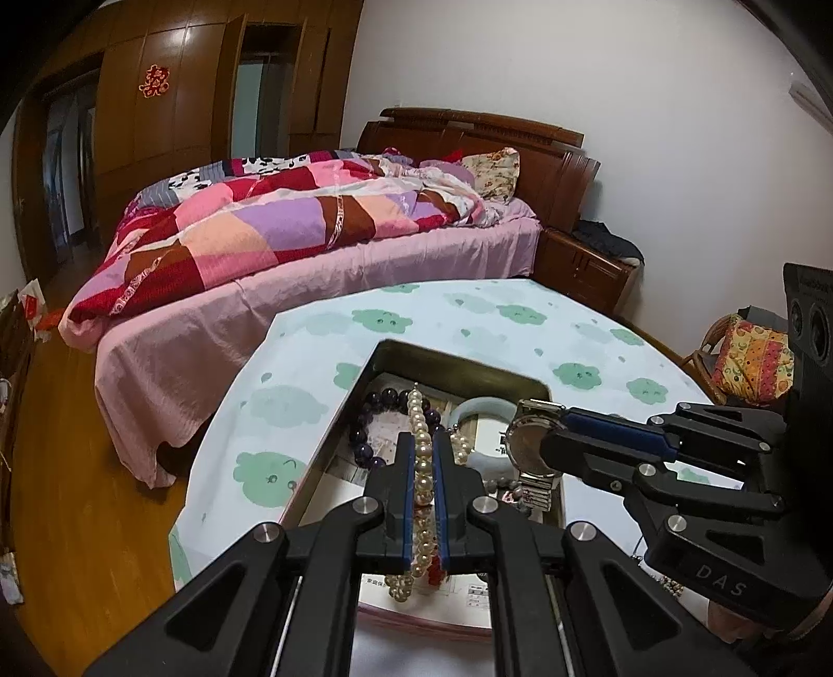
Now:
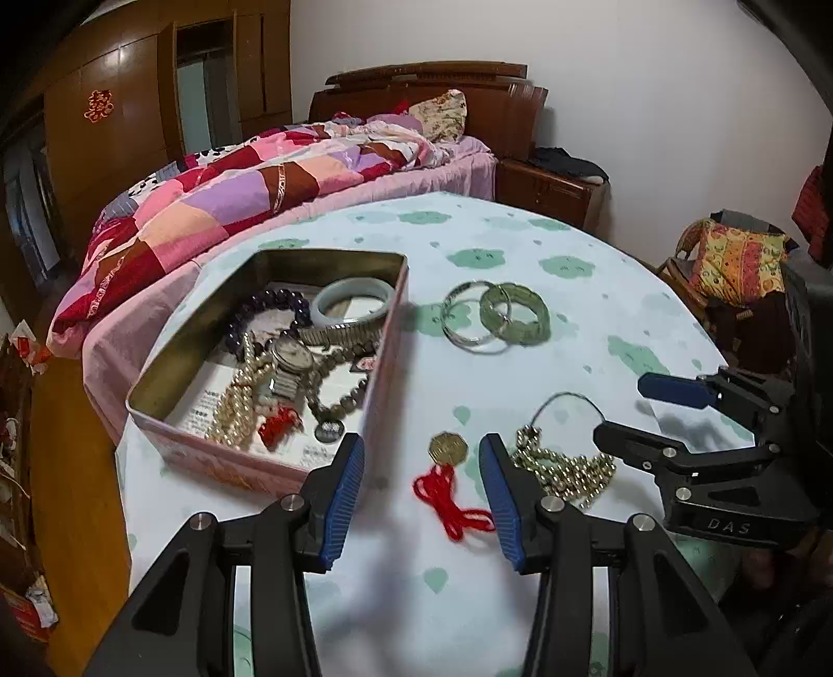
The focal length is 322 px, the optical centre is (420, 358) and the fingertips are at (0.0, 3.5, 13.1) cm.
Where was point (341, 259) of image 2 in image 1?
[472, 368]
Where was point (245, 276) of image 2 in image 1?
[368, 370]
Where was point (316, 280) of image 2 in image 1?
[430, 379]
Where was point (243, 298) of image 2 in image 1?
[364, 395]
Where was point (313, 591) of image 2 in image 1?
out of view
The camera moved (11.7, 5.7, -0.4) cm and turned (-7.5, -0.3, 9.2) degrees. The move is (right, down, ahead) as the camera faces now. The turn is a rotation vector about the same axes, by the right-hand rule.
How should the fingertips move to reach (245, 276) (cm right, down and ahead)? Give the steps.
In image 1: (368, 370)
Lens distortion: too large to triangulate
Depth ≈ 25.1 cm
Right of the camera ≈ -15.6 cm
Down from the camera ≈ -7.4 cm
Offset = (right, down, depth) - fingertips = (-15.6, -7.4, 25.1) - (0.0, 3.5, 13.1) = (-15.6, -10.9, 12.0) cm
Would closing now pinch that exact spot? no
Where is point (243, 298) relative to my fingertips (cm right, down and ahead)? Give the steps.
In image 1: (364, 395)
Lens distortion: too large to triangulate
Depth ≈ 25.6 cm
Right of the camera ≈ -16.0 cm
Down from the camera ≈ -5.5 cm
Offset = (right, down, depth) - fingertips = (-16.0, -5.5, 25.6) - (0.0, 3.5, 13.1) = (-16.0, -9.0, 12.5) cm
Would closing now pinch that exact spot? no
